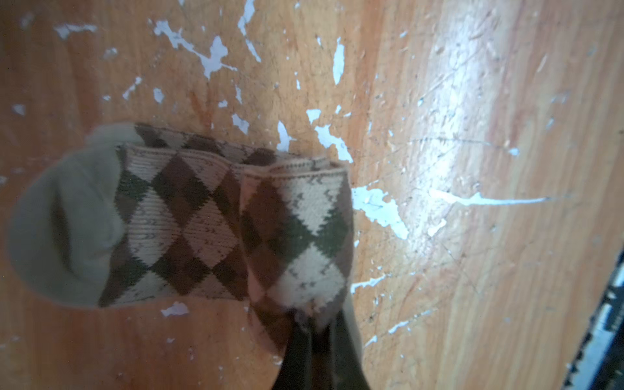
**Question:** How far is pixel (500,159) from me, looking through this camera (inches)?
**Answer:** Around 3.8 inches.

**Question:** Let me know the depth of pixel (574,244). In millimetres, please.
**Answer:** Around 102 millimetres.

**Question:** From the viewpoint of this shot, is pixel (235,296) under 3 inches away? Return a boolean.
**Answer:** False

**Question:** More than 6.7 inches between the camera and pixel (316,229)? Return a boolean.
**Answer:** False

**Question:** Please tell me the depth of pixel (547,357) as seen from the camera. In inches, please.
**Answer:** Around 4.6 inches.

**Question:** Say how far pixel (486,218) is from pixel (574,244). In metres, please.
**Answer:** Around 0.042 metres.

